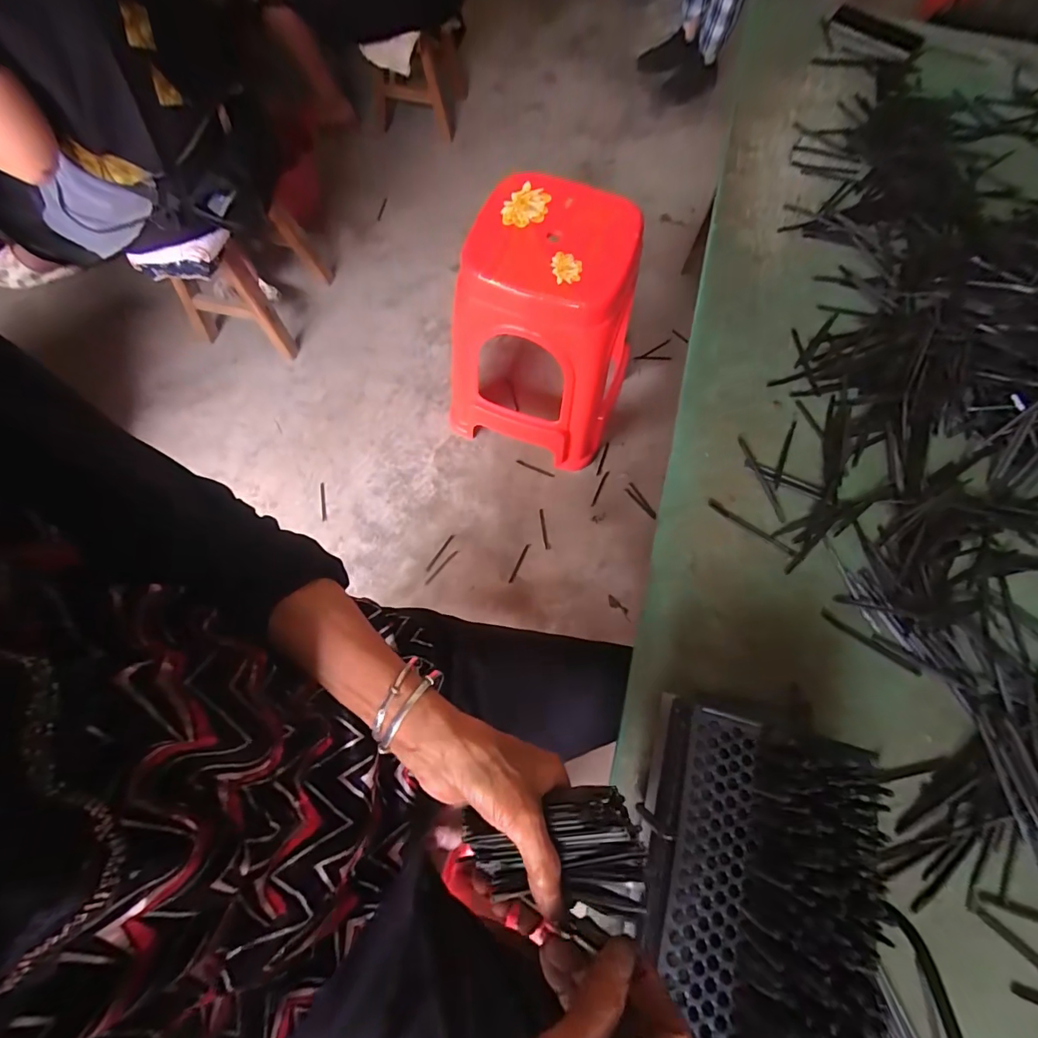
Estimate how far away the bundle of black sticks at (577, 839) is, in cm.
30.6
